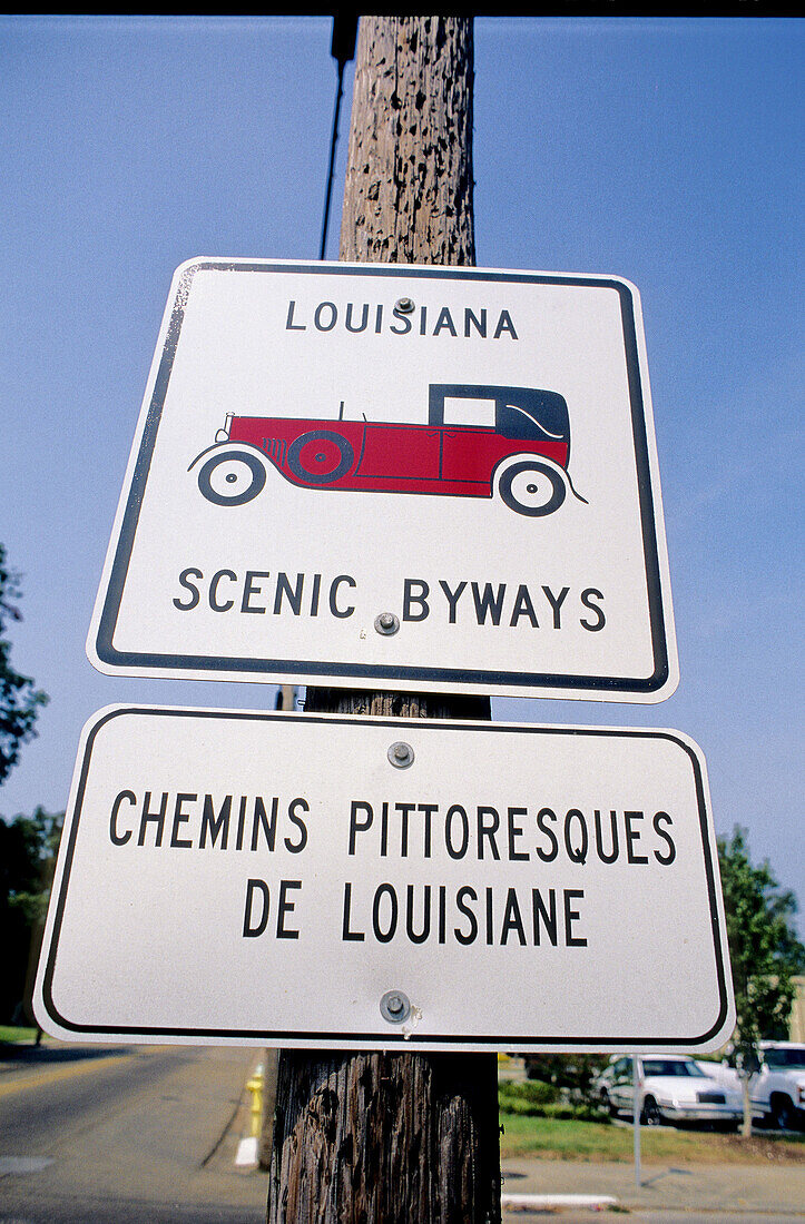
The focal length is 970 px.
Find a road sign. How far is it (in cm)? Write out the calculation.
Pixel: (383, 884)
Edge pixels: (56, 879), (717, 894)
Apparent size = sqrt((717 - 56)**2 + (894 - 879)**2) = 661 px
Actual size ~ 58.0 cm
Depth = focal length * actual size / apparent size = 970 * 58.0 / 661 = 85.1 cm
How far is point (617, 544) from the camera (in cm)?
99.7
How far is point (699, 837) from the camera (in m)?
0.884
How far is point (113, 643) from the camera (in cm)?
93.4
